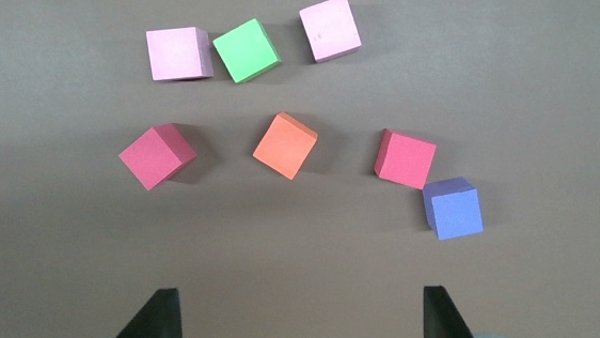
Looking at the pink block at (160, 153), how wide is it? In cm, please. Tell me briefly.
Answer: The breadth of the pink block at (160, 153) is about 7.8cm.
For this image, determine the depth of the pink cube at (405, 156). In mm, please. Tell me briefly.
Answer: The distance from the camera to the pink cube at (405, 156) is 521mm.
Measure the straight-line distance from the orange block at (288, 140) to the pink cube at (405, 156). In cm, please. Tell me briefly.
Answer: As the crow flies, the orange block at (288, 140) to the pink cube at (405, 156) is 14.8cm.
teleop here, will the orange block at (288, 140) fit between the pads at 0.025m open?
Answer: no
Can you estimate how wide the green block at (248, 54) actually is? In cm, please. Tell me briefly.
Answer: The width across the green block at (248, 54) works out to 6.2cm.
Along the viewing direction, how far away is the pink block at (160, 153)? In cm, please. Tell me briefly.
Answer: The camera is separated from the pink block at (160, 153) by 52.7cm.
